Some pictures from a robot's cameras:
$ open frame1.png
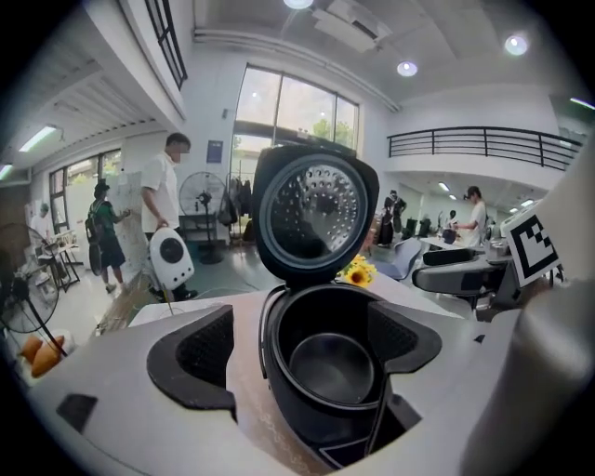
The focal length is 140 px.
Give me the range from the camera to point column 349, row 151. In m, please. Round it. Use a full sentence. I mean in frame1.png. Point column 349, row 151 appears at a camera distance of 3.8 m.
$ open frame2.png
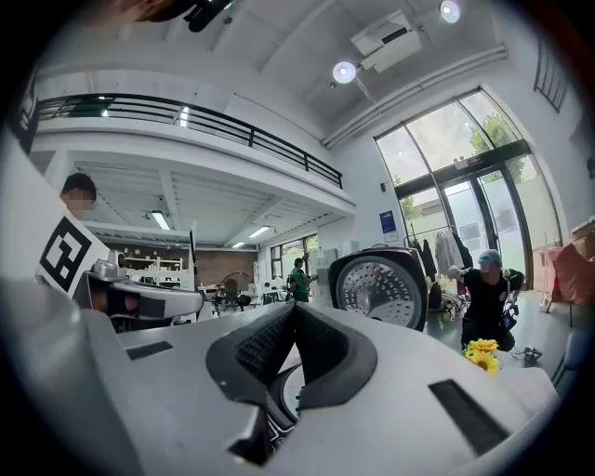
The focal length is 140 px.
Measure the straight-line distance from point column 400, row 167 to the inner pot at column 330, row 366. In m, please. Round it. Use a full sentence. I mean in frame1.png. As the crow flies, point column 400, row 167 to the inner pot at column 330, row 366 is 5.3 m.
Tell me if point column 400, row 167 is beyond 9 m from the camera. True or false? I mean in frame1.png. false
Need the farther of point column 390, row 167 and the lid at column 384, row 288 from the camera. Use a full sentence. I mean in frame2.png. Of point column 390, row 167 and the lid at column 384, row 288, the more distant from the viewpoint is point column 390, row 167.
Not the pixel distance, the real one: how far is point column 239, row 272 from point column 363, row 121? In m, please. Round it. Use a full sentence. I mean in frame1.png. Taking depth into account, point column 239, row 272 and point column 363, row 121 are 5.2 m apart.
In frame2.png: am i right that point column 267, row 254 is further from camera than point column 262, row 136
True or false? true
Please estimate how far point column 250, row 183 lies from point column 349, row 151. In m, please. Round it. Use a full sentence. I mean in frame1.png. The real-world distance between point column 250, row 183 and point column 349, row 151 is approximately 3.1 m.
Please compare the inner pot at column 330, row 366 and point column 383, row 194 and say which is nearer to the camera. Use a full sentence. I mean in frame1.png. Between the inner pot at column 330, row 366 and point column 383, row 194, the one that comes first in depth is the inner pot at column 330, row 366.
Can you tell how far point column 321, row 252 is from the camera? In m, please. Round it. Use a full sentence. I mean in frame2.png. Seen from the camera, point column 321, row 252 lies at a depth of 3.6 m.
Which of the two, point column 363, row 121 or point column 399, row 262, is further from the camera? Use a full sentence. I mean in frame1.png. Between point column 363, row 121 and point column 399, row 262, the one lying at greater depth is point column 363, row 121.
